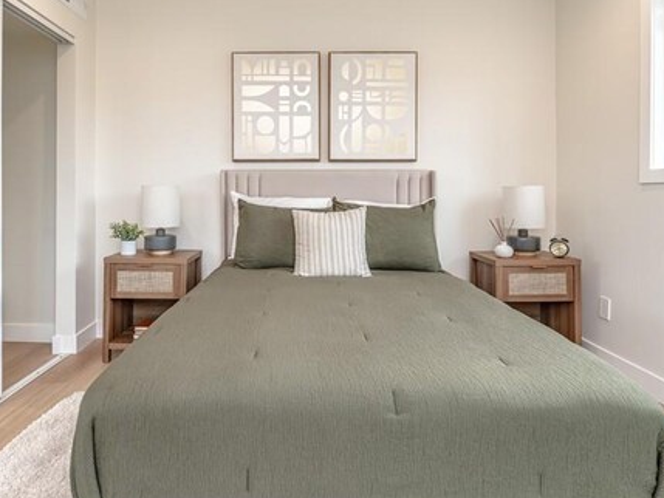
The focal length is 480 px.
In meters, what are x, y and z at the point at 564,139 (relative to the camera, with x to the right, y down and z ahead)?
(1.69, -0.80, 3.56)

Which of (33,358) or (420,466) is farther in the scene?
(33,358)

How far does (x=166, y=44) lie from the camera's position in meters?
3.46

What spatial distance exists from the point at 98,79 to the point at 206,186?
114 cm

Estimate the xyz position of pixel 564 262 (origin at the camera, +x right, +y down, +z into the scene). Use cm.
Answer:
(148, 8, 315)

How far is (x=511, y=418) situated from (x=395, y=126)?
2.69 metres

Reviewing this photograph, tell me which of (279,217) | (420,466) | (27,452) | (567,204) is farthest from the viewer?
(567,204)

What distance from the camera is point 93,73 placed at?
3422 millimetres

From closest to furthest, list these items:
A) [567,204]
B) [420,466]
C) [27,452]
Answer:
[420,466]
[27,452]
[567,204]

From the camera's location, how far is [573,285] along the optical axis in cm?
316

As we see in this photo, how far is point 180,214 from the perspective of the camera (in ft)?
11.6

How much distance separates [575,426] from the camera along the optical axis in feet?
4.07

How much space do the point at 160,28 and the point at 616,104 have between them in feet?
10.3

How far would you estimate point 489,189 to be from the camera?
12.1ft

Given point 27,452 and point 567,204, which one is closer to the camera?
point 27,452

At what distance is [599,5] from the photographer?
3.07 m

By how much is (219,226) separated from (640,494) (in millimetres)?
2929

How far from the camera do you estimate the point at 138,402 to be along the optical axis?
121cm

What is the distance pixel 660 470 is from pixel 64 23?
3.68 meters

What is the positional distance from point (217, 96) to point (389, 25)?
1.39 meters

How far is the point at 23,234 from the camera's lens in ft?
10.9

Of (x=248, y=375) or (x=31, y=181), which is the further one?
(x=31, y=181)

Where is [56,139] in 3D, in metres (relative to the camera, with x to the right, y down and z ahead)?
(-1.95, -0.77, 3.27)
